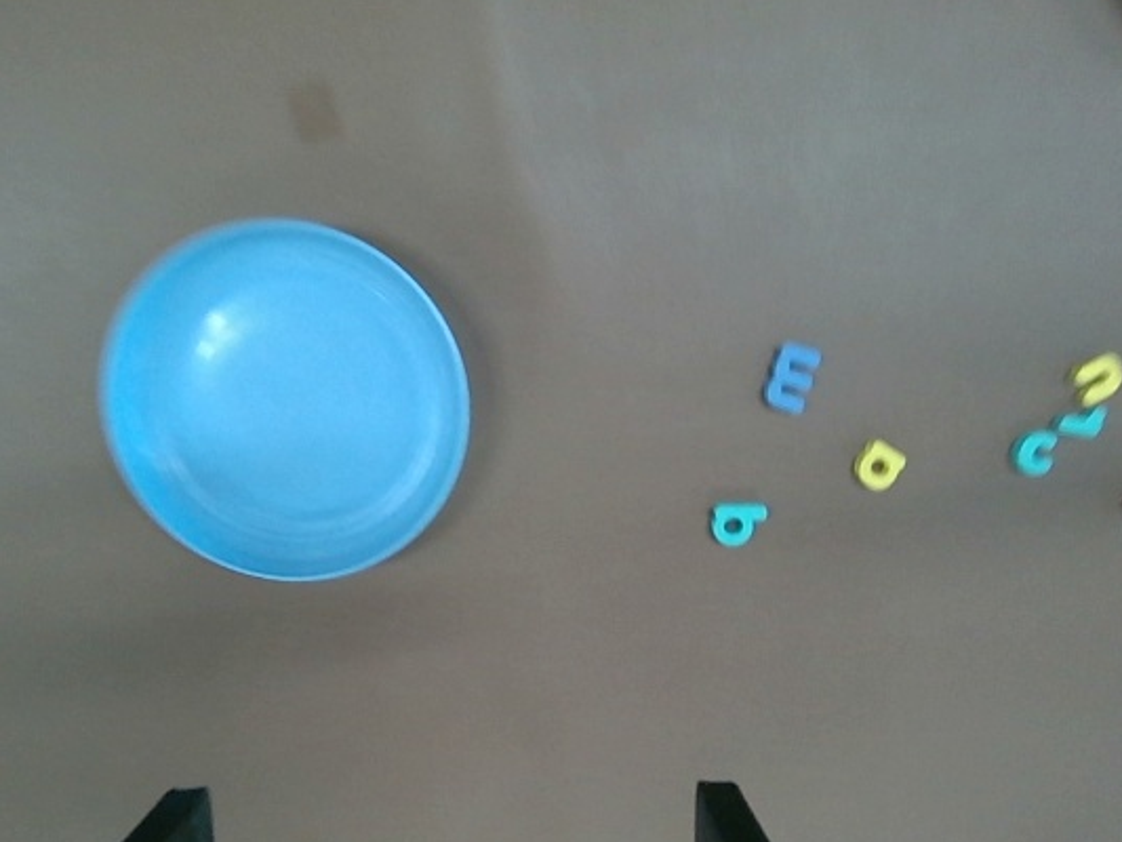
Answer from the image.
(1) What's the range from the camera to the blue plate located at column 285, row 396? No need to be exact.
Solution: about 0.46 metres
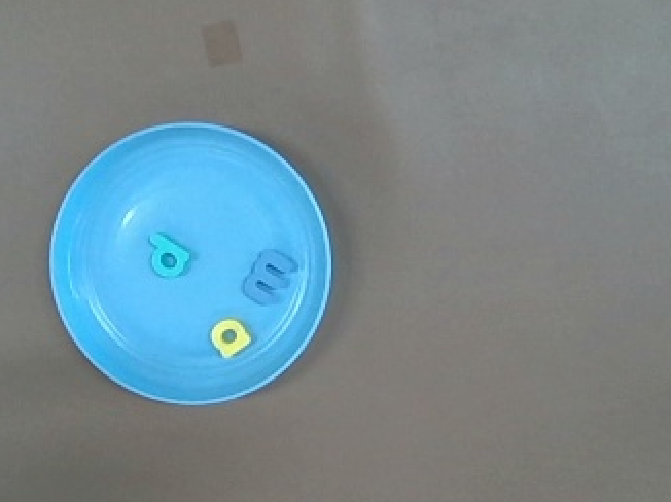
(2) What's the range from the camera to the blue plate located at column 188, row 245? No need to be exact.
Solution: about 0.57 metres
